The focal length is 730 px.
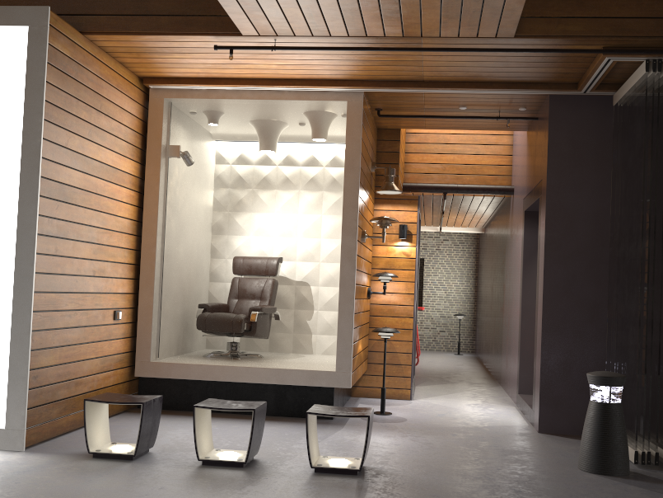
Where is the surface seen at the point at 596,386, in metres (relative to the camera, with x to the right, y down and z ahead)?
(1.86, 0.96, 5.02)

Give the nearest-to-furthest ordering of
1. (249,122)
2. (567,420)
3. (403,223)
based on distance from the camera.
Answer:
(567,420)
(249,122)
(403,223)

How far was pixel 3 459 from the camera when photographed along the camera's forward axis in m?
4.79

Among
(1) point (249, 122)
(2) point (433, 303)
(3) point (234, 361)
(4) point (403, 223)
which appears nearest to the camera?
(3) point (234, 361)

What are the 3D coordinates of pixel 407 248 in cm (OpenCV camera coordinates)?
(86, 0, 824)

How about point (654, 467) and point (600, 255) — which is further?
point (600, 255)

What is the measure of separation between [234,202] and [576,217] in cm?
388

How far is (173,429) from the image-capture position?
235 inches

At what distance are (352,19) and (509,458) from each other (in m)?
3.35

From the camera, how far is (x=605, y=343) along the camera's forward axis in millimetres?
6373

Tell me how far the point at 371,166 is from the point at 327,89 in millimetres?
1371

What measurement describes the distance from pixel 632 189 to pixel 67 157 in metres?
4.29

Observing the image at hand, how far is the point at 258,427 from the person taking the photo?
489cm

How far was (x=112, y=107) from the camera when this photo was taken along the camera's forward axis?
20.5 ft

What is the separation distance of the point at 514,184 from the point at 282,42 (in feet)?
14.8

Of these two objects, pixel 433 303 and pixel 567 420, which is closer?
pixel 567 420

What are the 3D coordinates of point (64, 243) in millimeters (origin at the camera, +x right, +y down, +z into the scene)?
(-1986, -38, 5525)

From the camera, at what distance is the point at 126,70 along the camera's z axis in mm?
6518

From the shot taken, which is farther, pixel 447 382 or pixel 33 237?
pixel 447 382

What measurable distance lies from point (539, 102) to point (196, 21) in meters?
3.30

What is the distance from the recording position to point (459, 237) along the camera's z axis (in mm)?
15925

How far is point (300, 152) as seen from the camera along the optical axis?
8.44 metres

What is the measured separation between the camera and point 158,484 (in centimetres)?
431
